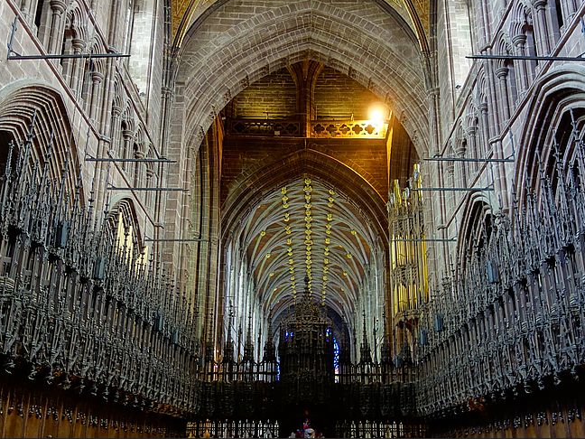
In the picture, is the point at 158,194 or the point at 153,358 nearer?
the point at 153,358

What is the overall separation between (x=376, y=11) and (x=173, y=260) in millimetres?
9797

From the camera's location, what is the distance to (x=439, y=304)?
15430 mm

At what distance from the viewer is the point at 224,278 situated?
88.5ft

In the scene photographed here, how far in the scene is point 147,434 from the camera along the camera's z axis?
1409cm

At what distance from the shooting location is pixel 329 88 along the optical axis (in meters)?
26.2

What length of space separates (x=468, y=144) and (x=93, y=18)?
8423 mm

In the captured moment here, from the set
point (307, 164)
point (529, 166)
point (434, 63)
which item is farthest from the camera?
point (307, 164)

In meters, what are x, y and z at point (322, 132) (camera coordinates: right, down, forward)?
(1.24, -3.56, 27.05)

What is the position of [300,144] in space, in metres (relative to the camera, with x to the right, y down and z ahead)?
(0.32, -3.06, 27.15)

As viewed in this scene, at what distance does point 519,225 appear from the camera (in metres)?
9.98

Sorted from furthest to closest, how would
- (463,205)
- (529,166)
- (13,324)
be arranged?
(463,205), (529,166), (13,324)

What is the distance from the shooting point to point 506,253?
414 inches

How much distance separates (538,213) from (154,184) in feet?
34.6

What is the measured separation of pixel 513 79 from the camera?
12363 mm

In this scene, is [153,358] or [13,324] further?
[153,358]

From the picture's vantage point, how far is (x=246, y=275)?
37385mm

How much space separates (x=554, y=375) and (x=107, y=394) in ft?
22.8

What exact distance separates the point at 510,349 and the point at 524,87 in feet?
15.0

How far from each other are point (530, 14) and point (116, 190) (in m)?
8.45

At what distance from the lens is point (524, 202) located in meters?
11.3

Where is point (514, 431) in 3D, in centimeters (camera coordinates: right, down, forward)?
(378, 361, 1110)

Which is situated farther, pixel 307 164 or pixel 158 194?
pixel 307 164
